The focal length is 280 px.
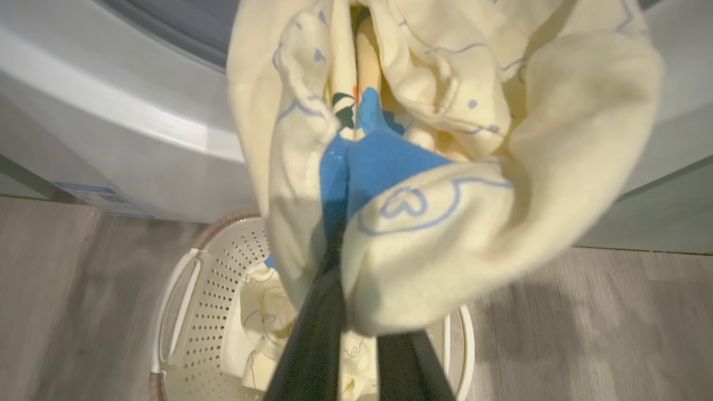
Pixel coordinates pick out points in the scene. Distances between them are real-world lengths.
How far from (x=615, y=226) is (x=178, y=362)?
53.9 centimetres

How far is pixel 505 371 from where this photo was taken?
0.452 metres

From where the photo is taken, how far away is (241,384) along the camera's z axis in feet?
1.083

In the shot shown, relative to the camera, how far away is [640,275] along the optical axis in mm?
581

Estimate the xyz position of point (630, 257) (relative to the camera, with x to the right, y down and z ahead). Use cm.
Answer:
(61.2, 12.7, 59.9)

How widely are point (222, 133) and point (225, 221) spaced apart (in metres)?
0.135

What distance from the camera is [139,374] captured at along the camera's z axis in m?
0.379

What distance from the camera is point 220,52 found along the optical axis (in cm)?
17.1

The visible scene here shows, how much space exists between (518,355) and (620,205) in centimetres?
30.8

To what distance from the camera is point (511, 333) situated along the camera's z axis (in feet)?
1.572

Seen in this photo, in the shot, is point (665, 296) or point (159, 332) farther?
point (665, 296)

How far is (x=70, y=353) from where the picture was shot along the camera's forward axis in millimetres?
379

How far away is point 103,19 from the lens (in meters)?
0.143

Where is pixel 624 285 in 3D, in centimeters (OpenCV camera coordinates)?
(56.0, 18.0, 56.2)

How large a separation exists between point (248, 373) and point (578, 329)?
563 millimetres

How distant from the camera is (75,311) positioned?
399mm

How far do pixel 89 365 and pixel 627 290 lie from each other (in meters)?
0.955

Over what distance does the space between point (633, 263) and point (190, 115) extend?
855 mm

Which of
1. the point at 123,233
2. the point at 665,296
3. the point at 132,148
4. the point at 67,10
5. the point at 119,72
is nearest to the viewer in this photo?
the point at 67,10

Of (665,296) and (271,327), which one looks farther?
(665,296)

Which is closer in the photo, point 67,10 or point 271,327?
point 67,10

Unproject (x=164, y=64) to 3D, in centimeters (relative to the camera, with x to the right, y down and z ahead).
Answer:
(-12.2, -8.6, 17.2)

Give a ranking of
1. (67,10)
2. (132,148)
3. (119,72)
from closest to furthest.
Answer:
(67,10)
(119,72)
(132,148)
